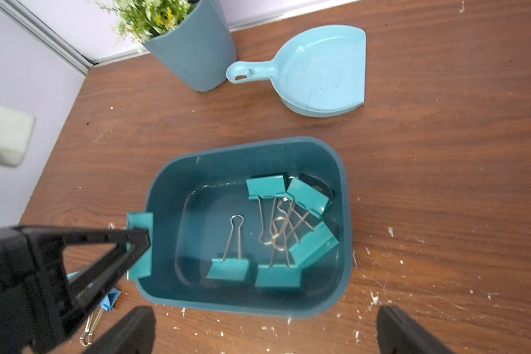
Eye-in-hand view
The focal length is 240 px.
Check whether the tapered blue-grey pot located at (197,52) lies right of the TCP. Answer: no
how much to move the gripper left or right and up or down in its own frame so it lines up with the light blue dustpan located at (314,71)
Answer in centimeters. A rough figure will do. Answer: right 9cm, then up 6cm
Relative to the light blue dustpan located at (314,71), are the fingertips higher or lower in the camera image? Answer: lower
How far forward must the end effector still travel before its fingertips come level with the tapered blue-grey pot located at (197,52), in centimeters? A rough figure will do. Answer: 34cm
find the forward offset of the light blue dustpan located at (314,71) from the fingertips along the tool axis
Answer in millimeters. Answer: 333mm
